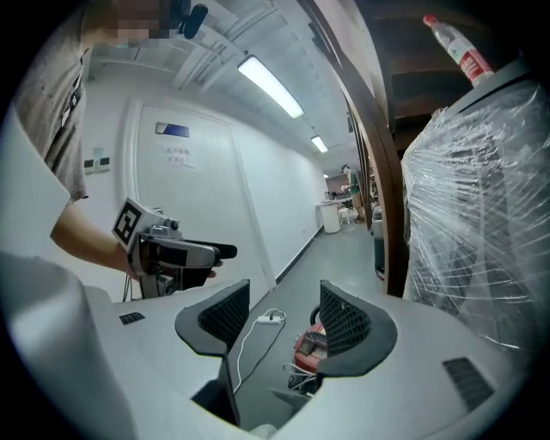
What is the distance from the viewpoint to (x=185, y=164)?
841mm

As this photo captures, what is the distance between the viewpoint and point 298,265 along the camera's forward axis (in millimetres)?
1905

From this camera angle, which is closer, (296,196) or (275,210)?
(275,210)

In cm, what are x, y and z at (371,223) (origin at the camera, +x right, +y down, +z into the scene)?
(190.0, 8.1, 239.4)

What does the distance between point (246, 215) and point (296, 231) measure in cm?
113.3

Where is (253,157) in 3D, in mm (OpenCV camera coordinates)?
(-343, -787, 1549)

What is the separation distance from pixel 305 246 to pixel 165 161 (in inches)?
92.00

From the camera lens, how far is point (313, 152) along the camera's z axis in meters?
4.06

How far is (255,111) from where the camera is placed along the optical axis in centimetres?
174.2

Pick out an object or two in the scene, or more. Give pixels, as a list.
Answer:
- cleaner (308, 345)

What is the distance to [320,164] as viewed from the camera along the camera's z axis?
438.4 centimetres

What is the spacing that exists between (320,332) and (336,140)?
175.05 inches

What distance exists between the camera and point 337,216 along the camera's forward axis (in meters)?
2.99

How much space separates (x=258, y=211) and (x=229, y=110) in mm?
1349

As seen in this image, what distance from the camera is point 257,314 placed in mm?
1073

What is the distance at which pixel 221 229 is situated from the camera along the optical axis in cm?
105.4

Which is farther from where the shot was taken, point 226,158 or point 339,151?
point 339,151

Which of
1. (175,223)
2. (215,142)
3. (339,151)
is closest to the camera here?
(175,223)
